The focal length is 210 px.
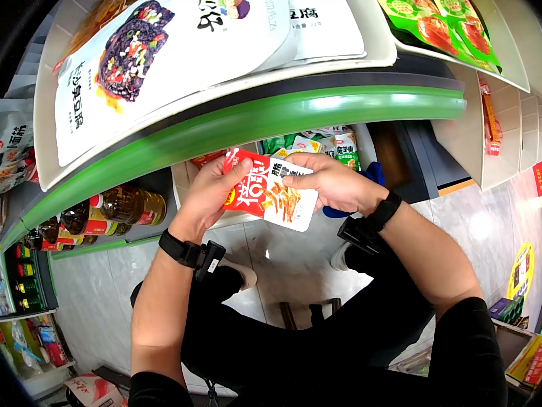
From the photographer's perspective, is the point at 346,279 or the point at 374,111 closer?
the point at 374,111

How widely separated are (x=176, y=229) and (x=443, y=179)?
50.5 cm

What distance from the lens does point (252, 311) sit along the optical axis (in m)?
0.722

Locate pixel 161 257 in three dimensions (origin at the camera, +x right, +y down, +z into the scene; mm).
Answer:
(-156, 76, 261)

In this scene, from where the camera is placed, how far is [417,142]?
0.341 m

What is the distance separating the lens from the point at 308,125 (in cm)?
19.1

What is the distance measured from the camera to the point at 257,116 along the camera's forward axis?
17.7 cm

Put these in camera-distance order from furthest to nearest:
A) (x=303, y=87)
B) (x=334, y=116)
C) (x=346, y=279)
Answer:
(x=346, y=279), (x=334, y=116), (x=303, y=87)

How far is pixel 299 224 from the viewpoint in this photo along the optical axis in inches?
11.83

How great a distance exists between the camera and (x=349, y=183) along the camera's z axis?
0.825 feet

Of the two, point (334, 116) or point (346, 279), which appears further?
point (346, 279)

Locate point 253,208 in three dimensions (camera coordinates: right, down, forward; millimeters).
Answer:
(-24, 6, 290)

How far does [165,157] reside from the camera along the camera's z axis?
19.3cm

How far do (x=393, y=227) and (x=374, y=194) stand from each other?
0.053m

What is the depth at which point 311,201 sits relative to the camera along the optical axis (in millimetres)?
303

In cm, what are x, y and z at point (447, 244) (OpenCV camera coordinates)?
(22.7, 5.3, 19.4)

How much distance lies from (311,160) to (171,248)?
0.228 metres

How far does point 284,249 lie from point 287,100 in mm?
636

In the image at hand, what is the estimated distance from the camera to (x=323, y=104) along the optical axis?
0.173 metres

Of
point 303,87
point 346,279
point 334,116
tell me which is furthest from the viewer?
point 346,279

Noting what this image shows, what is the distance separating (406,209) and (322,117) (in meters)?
0.162

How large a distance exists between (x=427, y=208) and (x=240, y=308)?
0.874 metres

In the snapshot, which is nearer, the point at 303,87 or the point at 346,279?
the point at 303,87
